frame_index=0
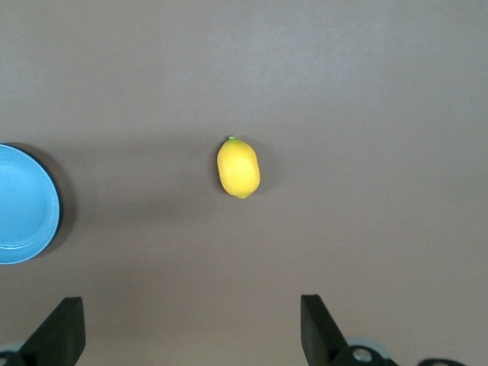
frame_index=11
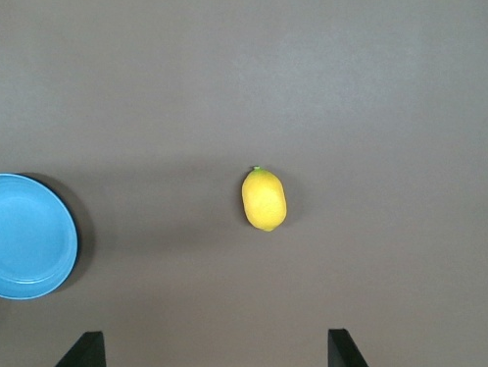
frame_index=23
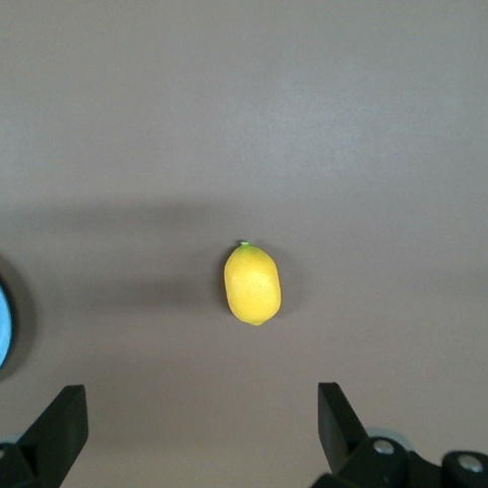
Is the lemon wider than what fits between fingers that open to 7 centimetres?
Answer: no
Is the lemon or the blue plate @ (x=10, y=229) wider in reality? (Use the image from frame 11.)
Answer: the blue plate
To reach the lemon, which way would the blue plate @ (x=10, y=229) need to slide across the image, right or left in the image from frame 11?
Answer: right
